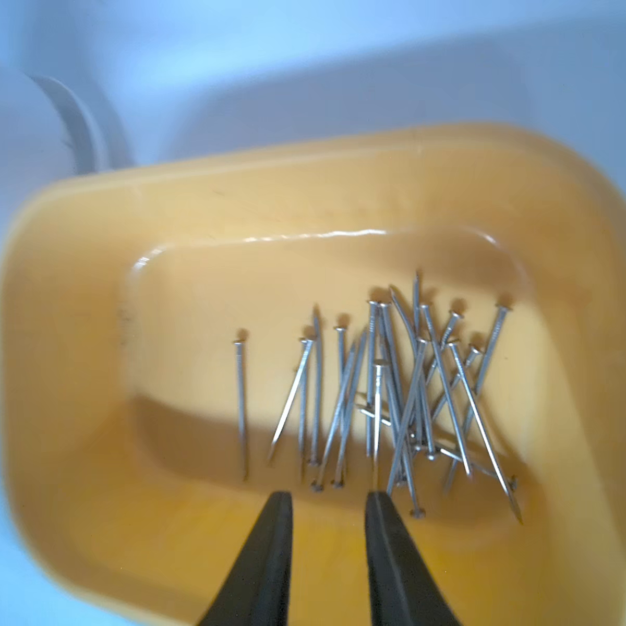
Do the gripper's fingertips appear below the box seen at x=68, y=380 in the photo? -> yes
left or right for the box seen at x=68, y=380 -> left
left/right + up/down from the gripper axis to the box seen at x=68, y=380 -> 13.4 centimeters to the left; 2.3 centimeters down
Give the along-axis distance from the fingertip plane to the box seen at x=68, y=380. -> approx. 8.3 centimeters
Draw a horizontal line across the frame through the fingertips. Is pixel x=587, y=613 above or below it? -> below
